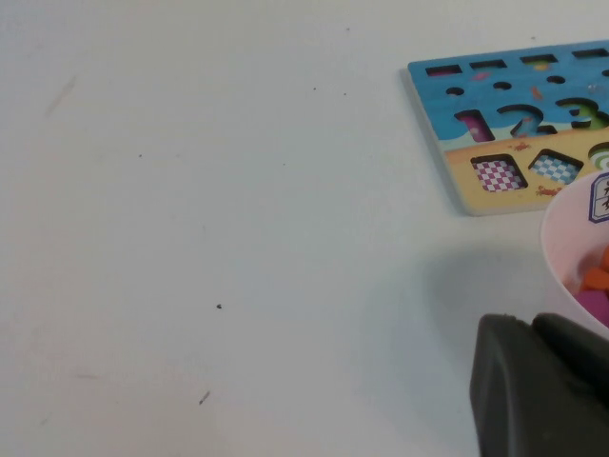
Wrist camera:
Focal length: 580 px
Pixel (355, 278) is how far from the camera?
About 11.7 inches.
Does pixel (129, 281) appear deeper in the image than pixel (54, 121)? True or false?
False.
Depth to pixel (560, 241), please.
About 10.3 inches.
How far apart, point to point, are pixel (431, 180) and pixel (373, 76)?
About 5.7 inches.
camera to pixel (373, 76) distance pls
About 18.2 inches.
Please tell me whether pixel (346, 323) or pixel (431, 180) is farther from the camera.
Pixel (431, 180).
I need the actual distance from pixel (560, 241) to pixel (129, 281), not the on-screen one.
About 8.5 inches.
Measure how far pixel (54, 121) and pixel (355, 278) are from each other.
About 11.3 inches.
